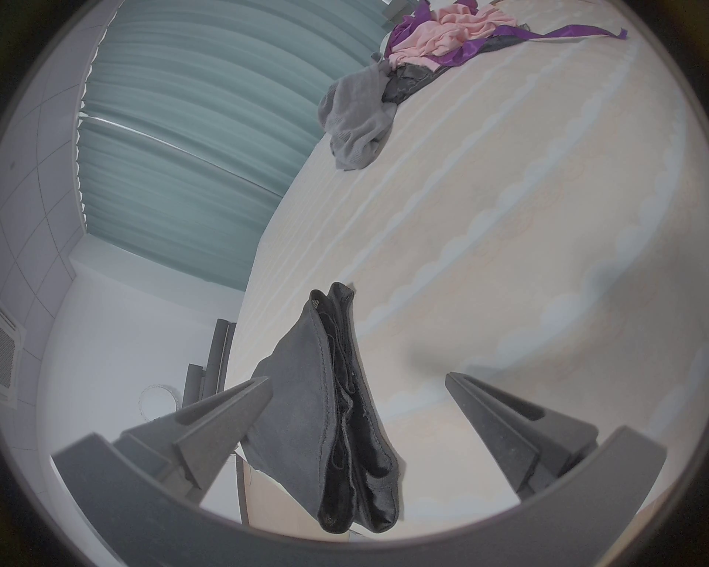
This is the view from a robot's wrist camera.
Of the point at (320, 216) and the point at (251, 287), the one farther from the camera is the point at (251, 287).
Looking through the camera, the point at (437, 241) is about 14.1 centimetres away.
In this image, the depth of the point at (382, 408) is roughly 13.0 centimetres.
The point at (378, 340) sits 15.8 centimetres from the camera.
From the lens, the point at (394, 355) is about 14.0 centimetres away.
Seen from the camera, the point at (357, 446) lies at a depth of 12.1 centimetres.
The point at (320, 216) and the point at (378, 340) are 31.1 centimetres apart.
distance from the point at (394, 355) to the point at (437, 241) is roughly 9.5 centimetres
